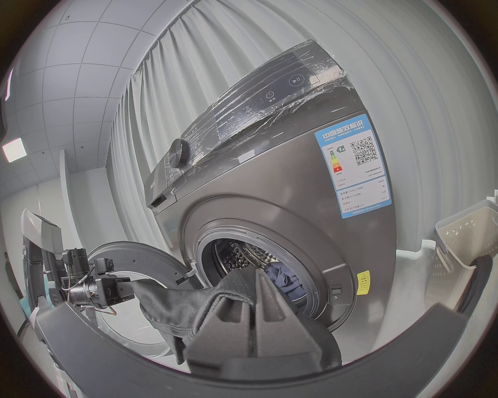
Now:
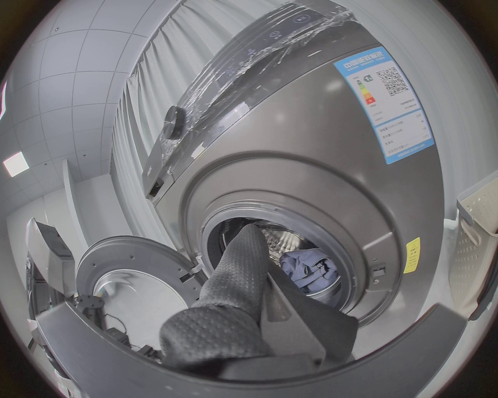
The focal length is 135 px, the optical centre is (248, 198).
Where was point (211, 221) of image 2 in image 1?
[206, 237]
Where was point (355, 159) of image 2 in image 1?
[318, 212]
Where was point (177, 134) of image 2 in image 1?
[181, 166]
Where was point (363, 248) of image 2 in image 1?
[323, 272]
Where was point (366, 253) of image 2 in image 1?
[325, 276]
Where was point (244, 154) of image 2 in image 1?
[236, 194]
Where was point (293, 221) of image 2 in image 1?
[270, 247]
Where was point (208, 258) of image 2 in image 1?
[202, 265]
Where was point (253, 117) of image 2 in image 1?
[244, 168]
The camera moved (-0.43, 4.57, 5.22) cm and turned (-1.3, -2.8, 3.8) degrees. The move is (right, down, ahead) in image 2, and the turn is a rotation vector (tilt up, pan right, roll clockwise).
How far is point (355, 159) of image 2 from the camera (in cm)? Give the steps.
Match in image 1: (318, 212)
Lens distortion: too large to triangulate
Depth by eye: about 10.6 cm
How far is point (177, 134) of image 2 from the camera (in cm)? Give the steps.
Match in image 1: (181, 166)
Lens distortion: too large to triangulate
Depth by eye: about 19.6 cm
